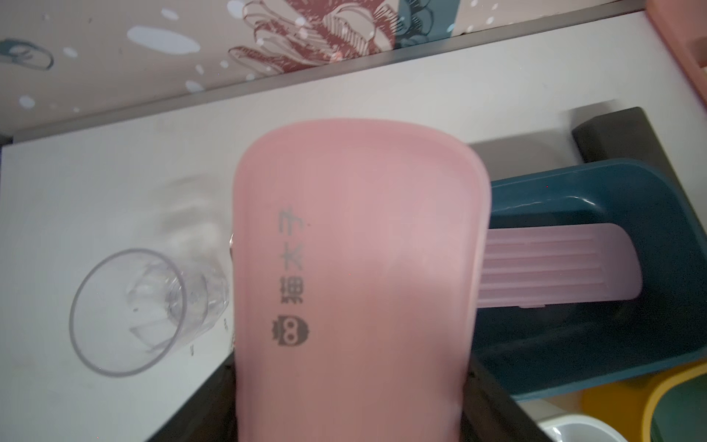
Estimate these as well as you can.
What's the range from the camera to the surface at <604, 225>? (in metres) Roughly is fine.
0.25 metres

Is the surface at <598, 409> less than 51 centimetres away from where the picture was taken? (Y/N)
Y

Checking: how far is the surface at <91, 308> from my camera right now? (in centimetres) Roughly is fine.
19 centimetres

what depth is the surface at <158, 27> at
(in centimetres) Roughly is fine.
27 centimetres

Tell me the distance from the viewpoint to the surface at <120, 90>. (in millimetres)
317 millimetres

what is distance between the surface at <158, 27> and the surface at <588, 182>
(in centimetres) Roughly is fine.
48 centimetres

